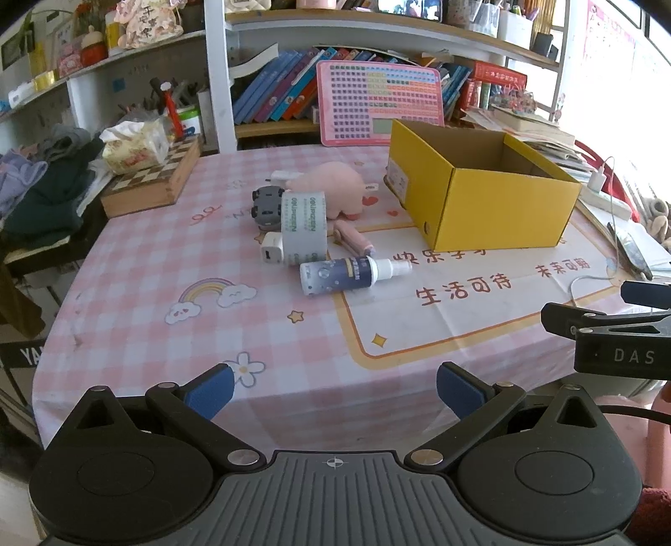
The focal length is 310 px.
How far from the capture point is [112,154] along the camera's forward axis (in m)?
0.429

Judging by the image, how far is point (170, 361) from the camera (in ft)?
0.864

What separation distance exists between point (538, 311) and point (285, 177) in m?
0.395

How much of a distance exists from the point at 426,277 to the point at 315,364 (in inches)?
6.64

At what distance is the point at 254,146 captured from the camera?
0.705 metres

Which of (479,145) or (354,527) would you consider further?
(479,145)

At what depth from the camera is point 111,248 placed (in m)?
0.391

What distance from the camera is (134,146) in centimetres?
43.8

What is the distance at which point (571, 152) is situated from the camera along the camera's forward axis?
569 mm

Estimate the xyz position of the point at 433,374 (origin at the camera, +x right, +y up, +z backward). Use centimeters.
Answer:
(8.8, -7.8, -26.9)

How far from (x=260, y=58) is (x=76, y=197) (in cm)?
48.4

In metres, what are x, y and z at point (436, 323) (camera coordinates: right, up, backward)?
(0.102, -0.035, -0.306)

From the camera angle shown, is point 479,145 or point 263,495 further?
point 479,145

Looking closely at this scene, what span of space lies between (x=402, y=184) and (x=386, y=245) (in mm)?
133

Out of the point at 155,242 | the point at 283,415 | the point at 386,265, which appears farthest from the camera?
the point at 155,242

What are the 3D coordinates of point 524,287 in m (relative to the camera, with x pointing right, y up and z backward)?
(0.240, 0.002, -0.348)

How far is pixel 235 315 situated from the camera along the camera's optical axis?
307 millimetres

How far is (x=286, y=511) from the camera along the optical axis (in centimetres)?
4.4

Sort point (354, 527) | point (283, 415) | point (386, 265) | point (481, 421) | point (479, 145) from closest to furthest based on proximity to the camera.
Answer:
point (354, 527) < point (481, 421) < point (283, 415) < point (386, 265) < point (479, 145)

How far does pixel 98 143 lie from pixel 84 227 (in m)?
0.222

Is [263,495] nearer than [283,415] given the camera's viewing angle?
Yes

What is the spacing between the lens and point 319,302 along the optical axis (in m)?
0.324

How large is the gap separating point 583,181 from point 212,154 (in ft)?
3.177
